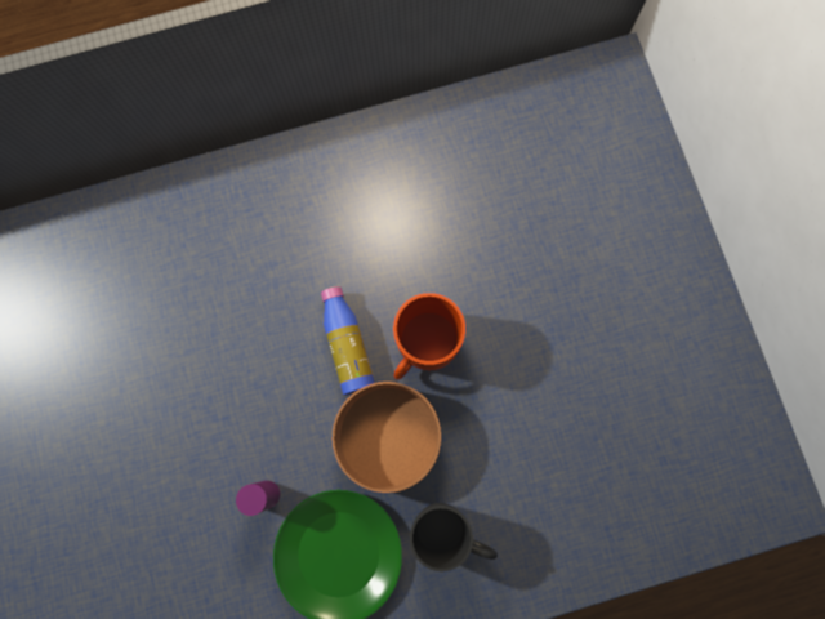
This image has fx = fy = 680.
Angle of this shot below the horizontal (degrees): 79
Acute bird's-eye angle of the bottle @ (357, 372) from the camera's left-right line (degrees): 73
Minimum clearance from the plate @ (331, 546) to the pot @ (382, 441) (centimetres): 1.4
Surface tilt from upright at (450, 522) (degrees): 90
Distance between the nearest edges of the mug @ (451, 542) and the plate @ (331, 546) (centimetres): 2.0
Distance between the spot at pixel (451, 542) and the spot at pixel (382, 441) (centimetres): 16.2
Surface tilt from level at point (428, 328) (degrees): 0
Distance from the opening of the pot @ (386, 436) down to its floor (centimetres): 5.4
